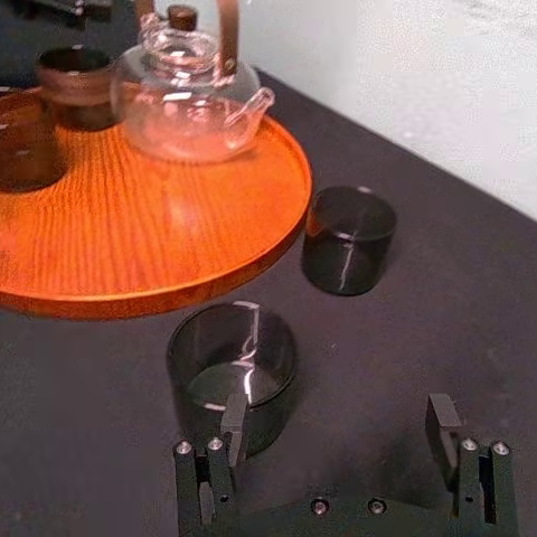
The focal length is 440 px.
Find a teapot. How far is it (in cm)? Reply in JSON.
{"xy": [190, 103], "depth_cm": 38.2}
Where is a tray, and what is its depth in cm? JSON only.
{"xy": [135, 235], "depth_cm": 34.2}
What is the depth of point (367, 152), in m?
0.499
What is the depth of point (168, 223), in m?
0.359
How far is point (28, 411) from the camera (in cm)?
23.7
